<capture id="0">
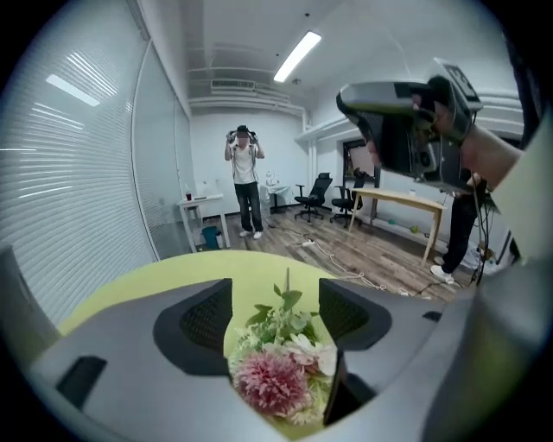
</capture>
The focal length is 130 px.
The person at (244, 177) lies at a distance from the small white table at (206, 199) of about 0.60 metres.
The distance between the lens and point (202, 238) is 1.81 metres.
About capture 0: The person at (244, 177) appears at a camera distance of 1.75 metres.
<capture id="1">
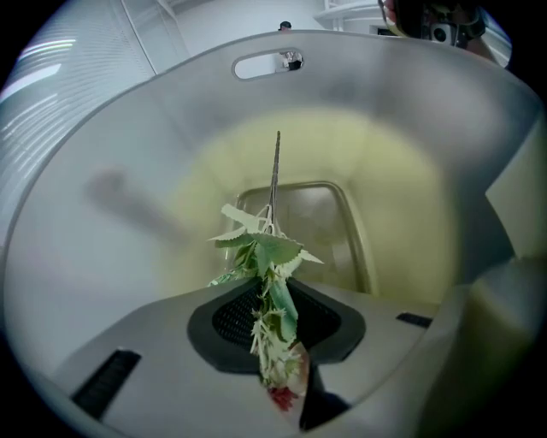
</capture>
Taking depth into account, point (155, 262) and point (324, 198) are 0.37 metres apart.
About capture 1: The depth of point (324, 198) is 0.30 metres.
